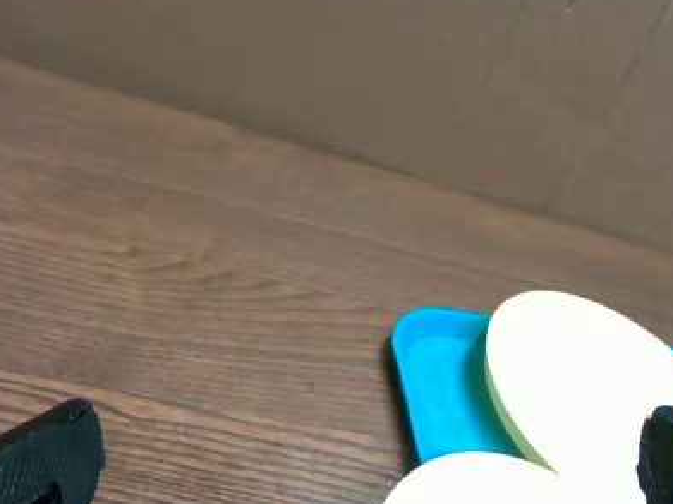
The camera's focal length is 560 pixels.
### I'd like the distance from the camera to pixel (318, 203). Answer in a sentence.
The range from the camera to pixel (318, 203) is 51.6 centimeters.

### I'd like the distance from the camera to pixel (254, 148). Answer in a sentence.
The range from the camera to pixel (254, 148) is 56.7 centimeters.

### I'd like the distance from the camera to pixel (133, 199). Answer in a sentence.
The range from the camera to pixel (133, 199) is 43.0 centimeters.

